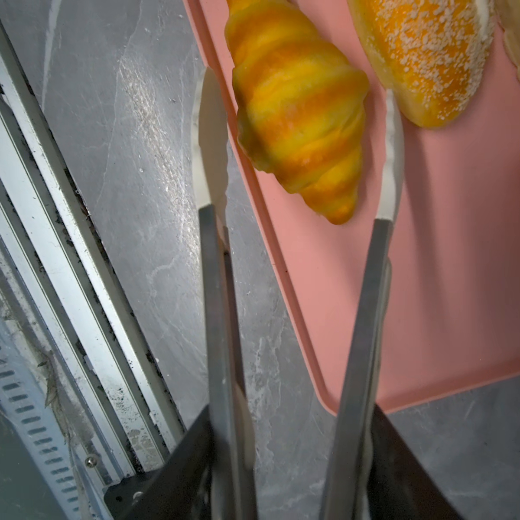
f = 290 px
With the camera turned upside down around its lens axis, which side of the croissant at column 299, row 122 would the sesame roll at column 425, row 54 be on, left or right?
left
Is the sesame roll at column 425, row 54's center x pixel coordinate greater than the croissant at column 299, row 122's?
yes
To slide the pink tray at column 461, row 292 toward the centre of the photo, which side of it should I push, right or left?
right
